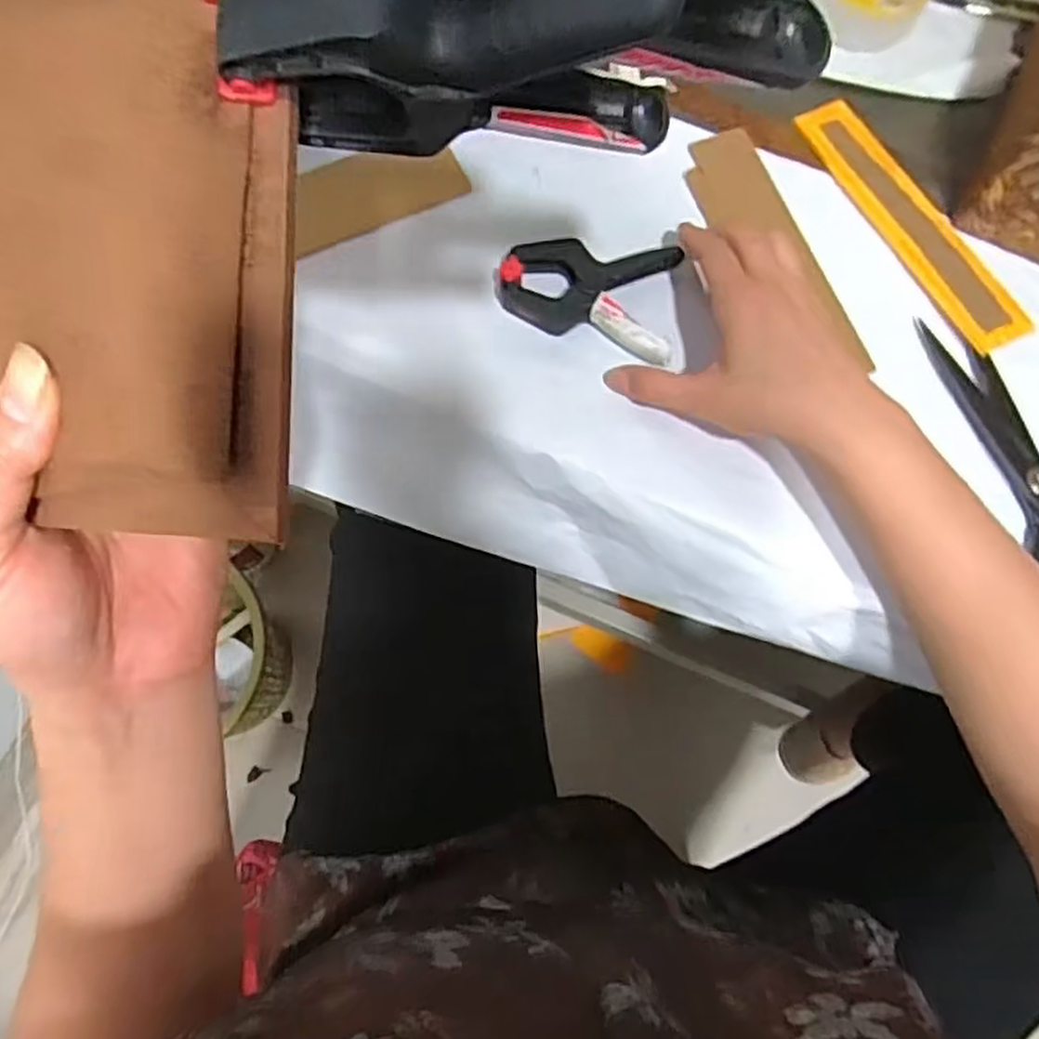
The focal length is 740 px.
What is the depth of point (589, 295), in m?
0.437
